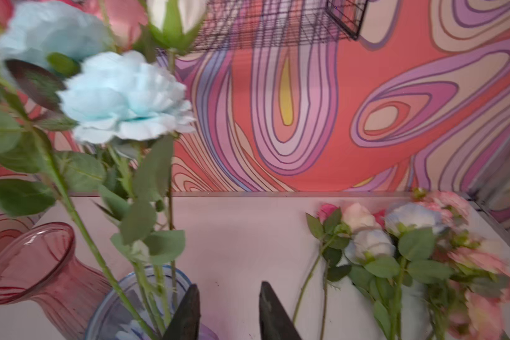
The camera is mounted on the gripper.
Suppose a bug flipped the camera feed horizontally. Would the pale blue rose located at x=123, y=99 then show up to the right or left of the pink vase?
=> left
After mirroring the image top-to-bottom, is the pink vase on the right or left side?
=> left
Suppose the picture is shown in a mirror. Does the pale blue rose located at x=123, y=99 then appear on the left?
=> no
If a grayscale depth render shows close things white and distant things black, which would be blacker, the pink vase or the pale blue rose located at x=123, y=99?
=> the pink vase
